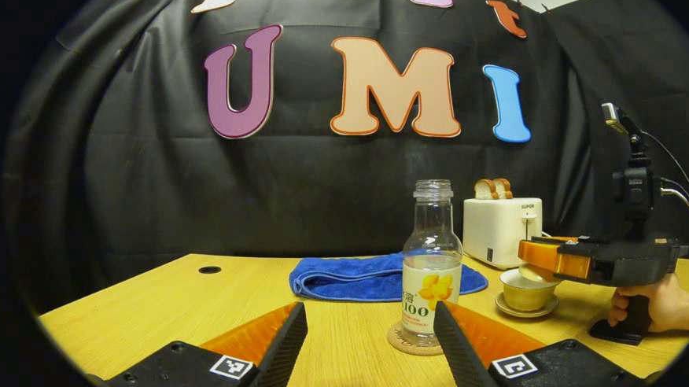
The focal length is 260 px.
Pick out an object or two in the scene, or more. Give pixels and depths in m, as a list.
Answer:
- bottle [431, 263]: 0.207 m
- cup [527, 293]: 0.222 m

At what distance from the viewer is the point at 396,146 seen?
60.3 cm

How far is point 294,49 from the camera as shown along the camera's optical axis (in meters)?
0.557

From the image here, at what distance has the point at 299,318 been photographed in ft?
0.415

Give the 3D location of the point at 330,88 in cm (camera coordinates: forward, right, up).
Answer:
(56.8, -3.9, 29.2)

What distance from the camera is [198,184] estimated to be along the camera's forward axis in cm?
58.0

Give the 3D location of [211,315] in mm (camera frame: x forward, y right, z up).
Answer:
(298, -205, -203)

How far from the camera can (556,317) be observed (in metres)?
0.206

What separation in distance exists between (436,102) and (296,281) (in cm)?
57.9

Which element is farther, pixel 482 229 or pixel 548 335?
pixel 482 229

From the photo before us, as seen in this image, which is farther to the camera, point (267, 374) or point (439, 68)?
point (439, 68)

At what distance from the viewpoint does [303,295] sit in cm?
38.3

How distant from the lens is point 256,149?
22.86 inches

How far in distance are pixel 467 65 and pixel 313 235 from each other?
28.53 inches

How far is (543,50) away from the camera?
653mm

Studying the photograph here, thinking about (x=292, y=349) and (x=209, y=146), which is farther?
(x=209, y=146)

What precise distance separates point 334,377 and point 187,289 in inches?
14.00

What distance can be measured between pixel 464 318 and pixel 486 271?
17.16 inches
